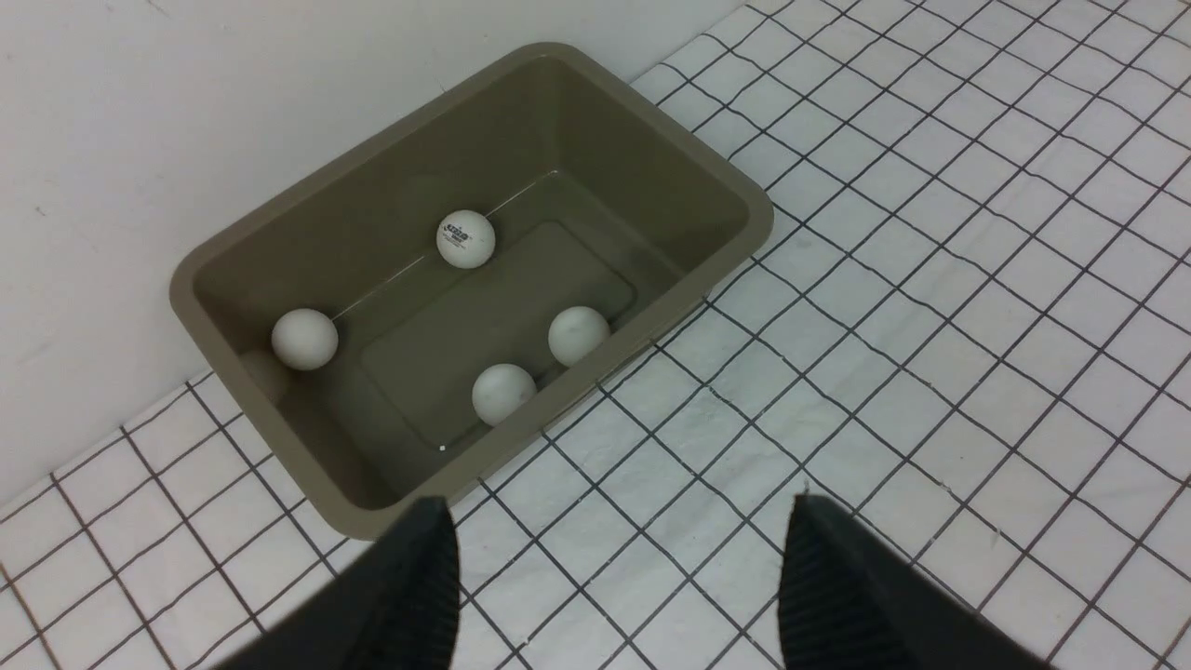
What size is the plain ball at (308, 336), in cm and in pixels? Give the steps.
True size: about 4.0 cm
Edge pixels: (275, 354), (333, 324)
Apparent size = sqrt((333 - 275)^2 + (354 - 324)^2) = 65 px
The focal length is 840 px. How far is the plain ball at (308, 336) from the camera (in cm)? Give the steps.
Depth = focal length * true size / apparent size = 840 * 4.0 / 65 = 51.7 cm
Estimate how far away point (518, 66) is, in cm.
56.4
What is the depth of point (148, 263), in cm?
49.4
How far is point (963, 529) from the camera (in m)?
0.475
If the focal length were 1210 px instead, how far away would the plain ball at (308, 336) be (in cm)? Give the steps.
Depth = focal length * true size / apparent size = 1210 * 4.0 / 65 = 74.5 cm
